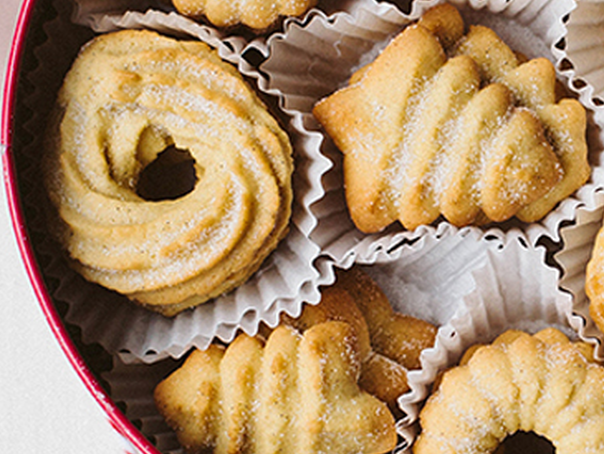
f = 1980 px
Estimate the real-world distance between the point at column 225, row 100 and the round cookie tin at column 578, row 53. (Unit: mm) Digits only.
75
Estimate the real-world distance between the point at column 212, row 135 and the tree-shaped cookie at column 455, row 130. (Unit: mm) Digits only.
50
Estimate the real-world distance between the point at column 215, row 315 and the point at column 303, row 231. (Unit: mm) Digits only.
26
Distance of the tree-shaped cookie at column 455, row 130 from the lens? (Unit: mm) Digits only.
409
The round cookie tin at column 578, row 53: less than 600 mm from camera? (yes/no)
yes
what depth is the point at column 303, row 231 at
(Unit: mm) Digits only.
419
Where along the depth axis is the point at column 225, row 100, counting from the camera? (Unit: mm) Digits only.
411
What depth does the camera see the point at column 215, row 315 at? (Unit: mm) Digits only.
420
